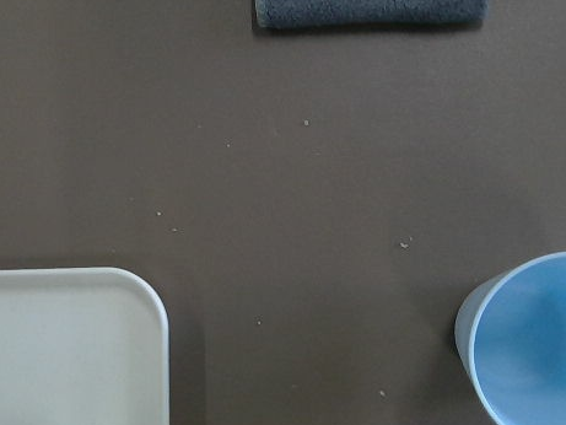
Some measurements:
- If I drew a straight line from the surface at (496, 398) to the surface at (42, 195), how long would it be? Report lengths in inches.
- ~10.4 inches
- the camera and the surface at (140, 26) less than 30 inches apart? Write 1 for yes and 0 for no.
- 1
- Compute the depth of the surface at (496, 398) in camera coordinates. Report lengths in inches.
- 10.6 inches or so.
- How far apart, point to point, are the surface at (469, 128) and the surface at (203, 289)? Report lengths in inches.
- Somewhere around 6.5 inches.
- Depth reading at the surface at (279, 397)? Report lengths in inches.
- Somewhere near 11.7 inches.
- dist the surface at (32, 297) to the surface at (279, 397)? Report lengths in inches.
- Roughly 5.9 inches.
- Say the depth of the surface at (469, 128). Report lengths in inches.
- Roughly 12.0 inches from the viewpoint.
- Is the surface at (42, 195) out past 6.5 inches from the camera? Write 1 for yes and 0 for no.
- 1
